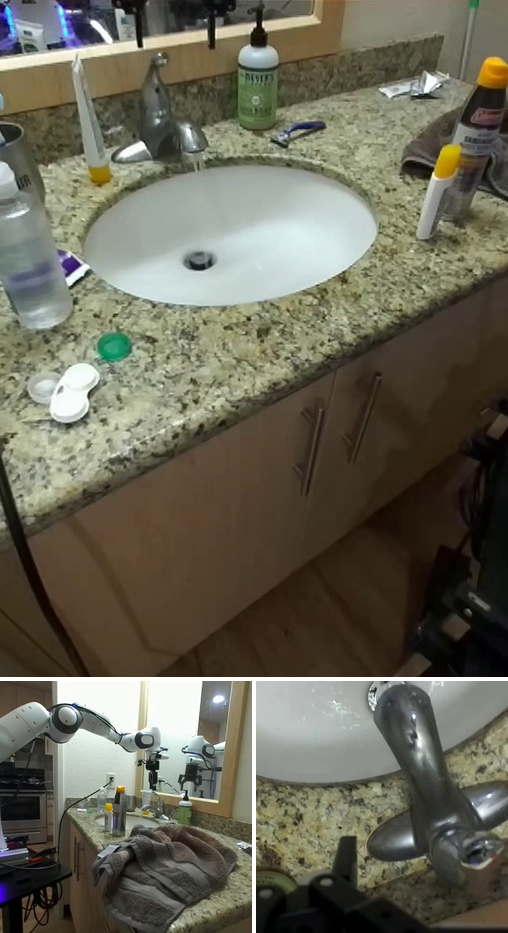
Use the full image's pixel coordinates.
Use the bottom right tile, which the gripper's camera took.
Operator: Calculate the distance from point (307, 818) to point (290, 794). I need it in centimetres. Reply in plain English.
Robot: Measured point to point, point (307, 818) and point (290, 794) are 2.9 cm apart.
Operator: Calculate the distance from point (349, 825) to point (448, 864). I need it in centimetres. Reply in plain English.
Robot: Measured point to point, point (349, 825) and point (448, 864) are 11.5 cm apart.
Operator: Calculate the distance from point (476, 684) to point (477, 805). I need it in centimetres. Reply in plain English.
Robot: Measured point to point, point (476, 684) and point (477, 805) are 10.5 cm apart.
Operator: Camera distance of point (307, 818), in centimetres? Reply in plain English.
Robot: The distance between the lens and point (307, 818) is 32.6 cm.
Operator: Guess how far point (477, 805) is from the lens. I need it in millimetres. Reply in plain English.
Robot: The z-distance from the camera to point (477, 805) is 306 mm.
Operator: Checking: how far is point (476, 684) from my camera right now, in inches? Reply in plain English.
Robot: The range from the camera to point (476, 684) is 11.7 in.
